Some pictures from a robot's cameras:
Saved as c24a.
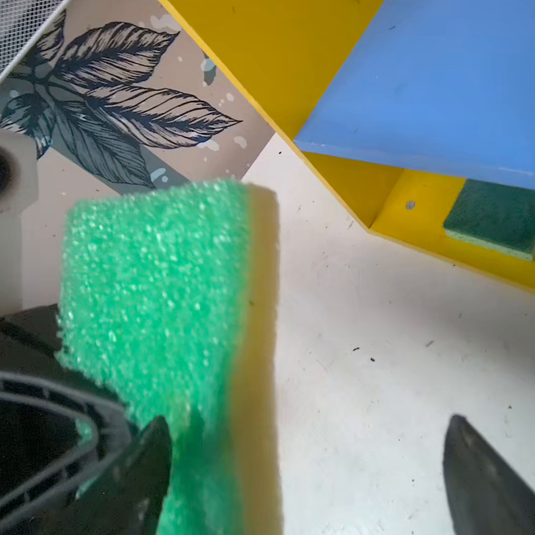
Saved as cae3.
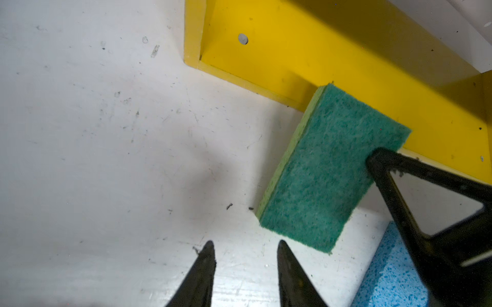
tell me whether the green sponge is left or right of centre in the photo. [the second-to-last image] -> right
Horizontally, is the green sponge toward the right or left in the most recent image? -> right
